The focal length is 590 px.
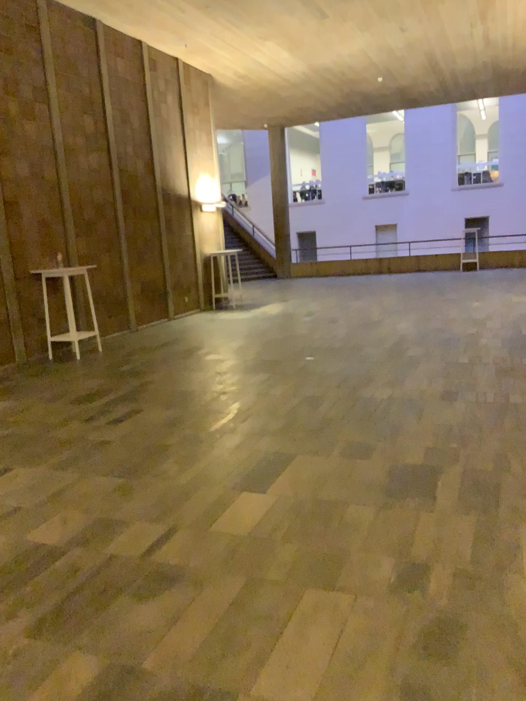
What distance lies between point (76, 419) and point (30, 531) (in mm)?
1939

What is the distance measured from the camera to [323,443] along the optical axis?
3932 millimetres

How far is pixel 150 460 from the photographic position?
3.86 m

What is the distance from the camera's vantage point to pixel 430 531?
8.97ft

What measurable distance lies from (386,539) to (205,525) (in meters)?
0.89

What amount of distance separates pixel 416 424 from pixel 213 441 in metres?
1.44

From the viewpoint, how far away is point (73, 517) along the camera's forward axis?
10.3 feet

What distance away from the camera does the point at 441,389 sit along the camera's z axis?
16.0 feet

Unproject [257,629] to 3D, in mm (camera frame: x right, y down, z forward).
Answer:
(-16, 1044, 2133)

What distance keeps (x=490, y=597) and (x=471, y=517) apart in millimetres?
635

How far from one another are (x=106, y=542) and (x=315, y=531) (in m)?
1.01

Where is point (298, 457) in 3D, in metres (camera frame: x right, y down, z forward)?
(0.23, 0.73, 3.72)

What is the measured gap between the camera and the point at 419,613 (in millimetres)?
2164

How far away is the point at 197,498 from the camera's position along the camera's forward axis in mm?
3242

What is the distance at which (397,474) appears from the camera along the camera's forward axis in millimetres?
3381

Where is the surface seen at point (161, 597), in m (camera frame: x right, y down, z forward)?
(-0.40, 1.03, 2.37)

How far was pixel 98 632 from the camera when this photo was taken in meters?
2.18
